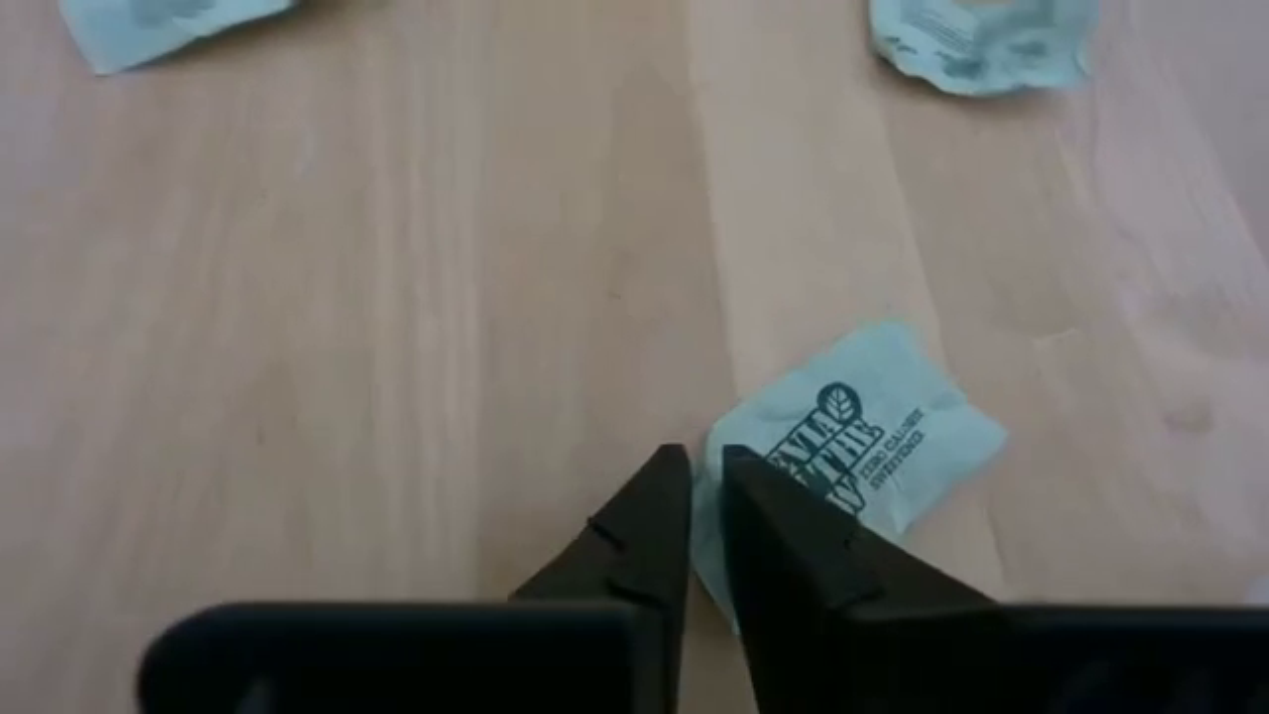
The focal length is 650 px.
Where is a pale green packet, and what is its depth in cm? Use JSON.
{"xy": [988, 48], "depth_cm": 16.6}
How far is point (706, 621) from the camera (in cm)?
10.6
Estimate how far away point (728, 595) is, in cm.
10.6
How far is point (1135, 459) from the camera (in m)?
0.131
